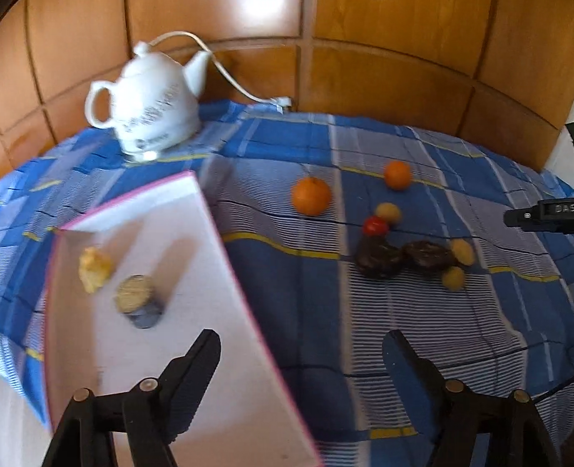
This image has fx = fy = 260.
depth reading for point <259, 222>: 24.4 cm.
camera depth of point <378, 114>: 49.6 cm.
range to point <239, 442>: 12.1 cm.
point <418, 264> z distance from camera: 20.5 cm.
point <313, 411> depth from viewpoint: 13.2 cm.
additional distance point <167, 119> beyond point <198, 234>: 9.4 cm.
